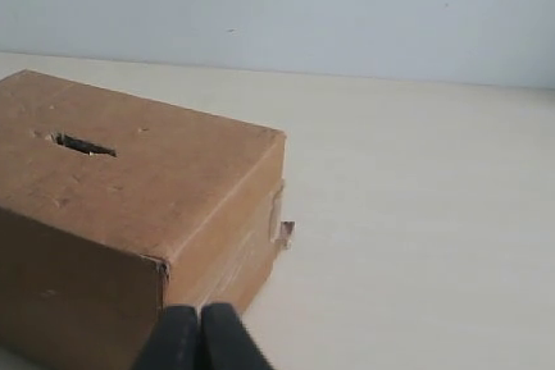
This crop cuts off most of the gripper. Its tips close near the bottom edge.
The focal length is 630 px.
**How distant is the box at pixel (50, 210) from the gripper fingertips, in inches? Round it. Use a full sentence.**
Distance from the claw tips to the box at pixel (50, 210) is estimated at 7 in.

